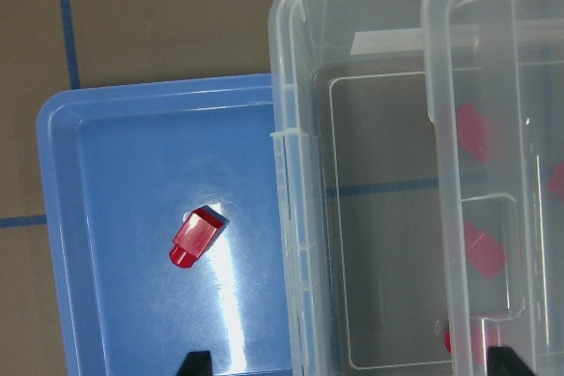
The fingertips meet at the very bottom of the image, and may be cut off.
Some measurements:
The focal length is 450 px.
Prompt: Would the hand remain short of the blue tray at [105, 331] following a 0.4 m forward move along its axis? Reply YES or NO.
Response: NO

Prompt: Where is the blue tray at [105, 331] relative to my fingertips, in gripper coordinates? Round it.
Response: left by 23 cm, then down by 12 cm, then forward by 30 cm

